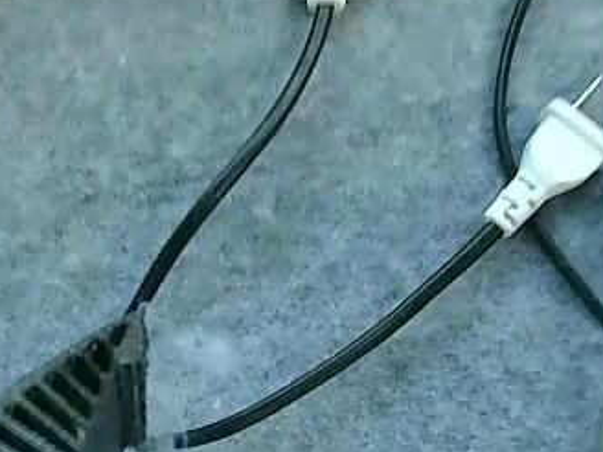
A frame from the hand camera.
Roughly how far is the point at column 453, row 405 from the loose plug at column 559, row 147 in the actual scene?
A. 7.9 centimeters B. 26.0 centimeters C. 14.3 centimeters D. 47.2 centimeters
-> A
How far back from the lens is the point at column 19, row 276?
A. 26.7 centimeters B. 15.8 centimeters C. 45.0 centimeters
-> A
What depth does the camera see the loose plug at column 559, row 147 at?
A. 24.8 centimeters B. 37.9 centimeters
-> A
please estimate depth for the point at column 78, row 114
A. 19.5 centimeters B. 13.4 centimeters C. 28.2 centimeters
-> C
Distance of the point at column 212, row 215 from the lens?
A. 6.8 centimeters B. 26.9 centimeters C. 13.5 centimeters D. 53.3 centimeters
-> B
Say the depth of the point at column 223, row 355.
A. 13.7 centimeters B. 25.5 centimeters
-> B
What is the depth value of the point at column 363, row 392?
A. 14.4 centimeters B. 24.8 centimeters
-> B
